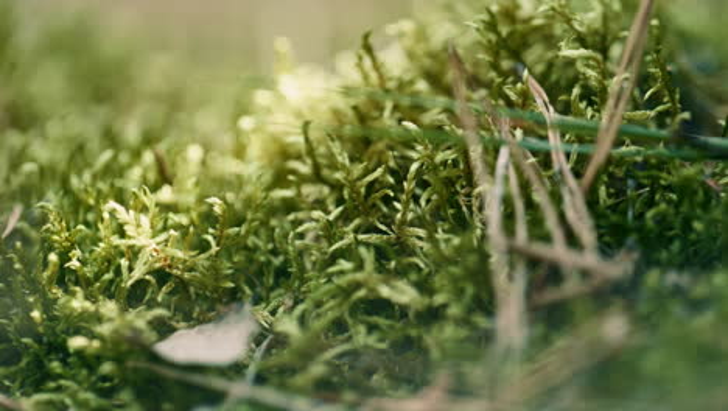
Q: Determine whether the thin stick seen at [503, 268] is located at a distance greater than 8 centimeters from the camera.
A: yep
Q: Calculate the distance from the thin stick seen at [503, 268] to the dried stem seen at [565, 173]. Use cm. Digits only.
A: 2.6
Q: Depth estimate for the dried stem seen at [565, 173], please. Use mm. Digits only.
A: 193
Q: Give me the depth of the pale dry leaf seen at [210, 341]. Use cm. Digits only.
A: 19.2
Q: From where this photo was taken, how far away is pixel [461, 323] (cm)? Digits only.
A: 18.1
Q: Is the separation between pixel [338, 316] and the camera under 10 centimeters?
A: nope
